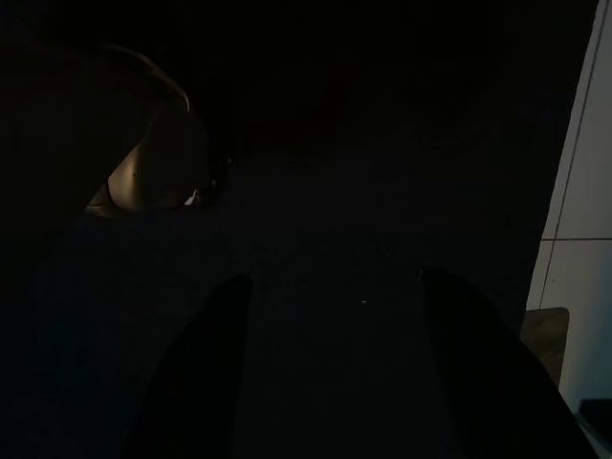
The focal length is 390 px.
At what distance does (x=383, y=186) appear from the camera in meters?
0.57

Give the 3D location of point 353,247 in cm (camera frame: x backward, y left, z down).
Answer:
(-58.4, -7.0, 3.8)

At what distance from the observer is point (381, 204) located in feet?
1.89

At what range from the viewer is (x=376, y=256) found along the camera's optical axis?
1.926ft

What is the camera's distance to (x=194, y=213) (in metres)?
0.57

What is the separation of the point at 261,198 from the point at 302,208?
0.205 ft

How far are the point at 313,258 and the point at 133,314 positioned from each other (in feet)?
0.94

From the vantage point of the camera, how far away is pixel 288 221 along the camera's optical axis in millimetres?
578

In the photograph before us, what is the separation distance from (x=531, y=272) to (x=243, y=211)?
451 mm

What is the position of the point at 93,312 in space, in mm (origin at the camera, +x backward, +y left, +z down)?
(-581, 323, 137)

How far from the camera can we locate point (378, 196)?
574 millimetres

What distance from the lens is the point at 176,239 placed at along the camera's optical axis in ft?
1.89

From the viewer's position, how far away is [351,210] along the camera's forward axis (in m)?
0.58

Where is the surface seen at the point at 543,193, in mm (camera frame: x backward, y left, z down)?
(-564, -346, -41)

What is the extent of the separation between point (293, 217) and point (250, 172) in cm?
9.1

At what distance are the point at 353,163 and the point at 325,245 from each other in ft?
0.42

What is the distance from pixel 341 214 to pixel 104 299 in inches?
14.95

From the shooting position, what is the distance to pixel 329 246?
1.911 feet
